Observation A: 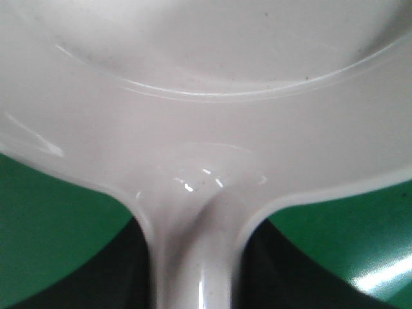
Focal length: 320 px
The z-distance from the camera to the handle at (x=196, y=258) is 10.6 cm.
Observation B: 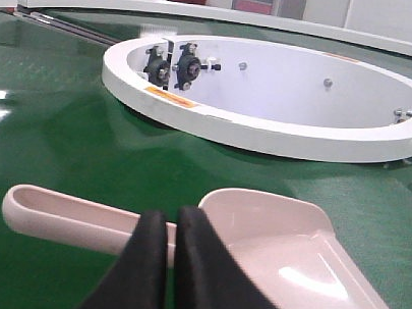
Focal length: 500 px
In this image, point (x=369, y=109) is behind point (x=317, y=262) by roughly 62.0 cm.
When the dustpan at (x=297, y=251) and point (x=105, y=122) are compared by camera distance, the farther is point (x=105, y=122).
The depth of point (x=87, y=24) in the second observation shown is 128.9 cm.
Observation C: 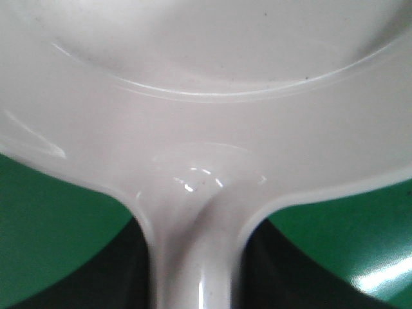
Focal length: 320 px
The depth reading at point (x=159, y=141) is 11.6 cm.
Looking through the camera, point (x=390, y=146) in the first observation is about 10.2 cm away.
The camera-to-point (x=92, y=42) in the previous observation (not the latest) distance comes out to 108.3 cm.
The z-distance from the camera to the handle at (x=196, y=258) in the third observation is 8.7 cm.
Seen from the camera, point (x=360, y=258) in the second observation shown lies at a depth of 46.5 cm.
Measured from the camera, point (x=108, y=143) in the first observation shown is 11.1 cm away.
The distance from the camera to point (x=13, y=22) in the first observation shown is 11.3 cm.
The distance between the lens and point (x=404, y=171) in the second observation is 67.0 cm.
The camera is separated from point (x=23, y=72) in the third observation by 11.5 cm.
